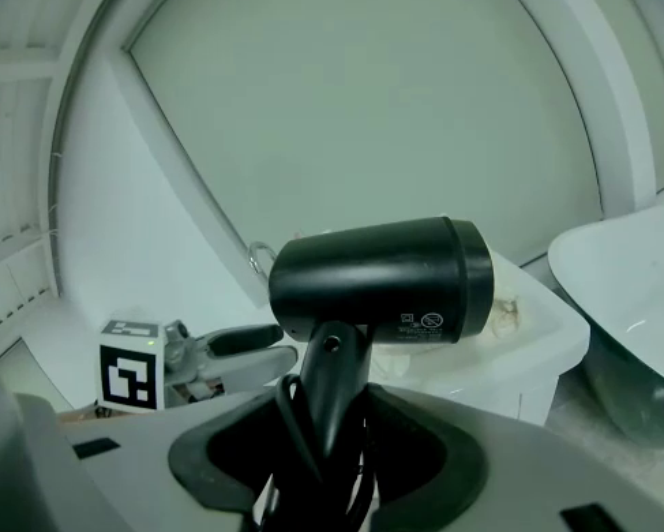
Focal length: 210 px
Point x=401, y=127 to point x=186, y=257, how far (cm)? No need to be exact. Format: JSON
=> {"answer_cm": 97}
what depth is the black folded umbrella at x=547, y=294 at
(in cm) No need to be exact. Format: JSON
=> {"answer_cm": null}
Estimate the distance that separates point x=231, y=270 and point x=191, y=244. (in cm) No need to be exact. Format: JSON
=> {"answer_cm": 21}
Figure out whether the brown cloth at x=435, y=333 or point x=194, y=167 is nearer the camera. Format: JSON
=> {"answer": null}
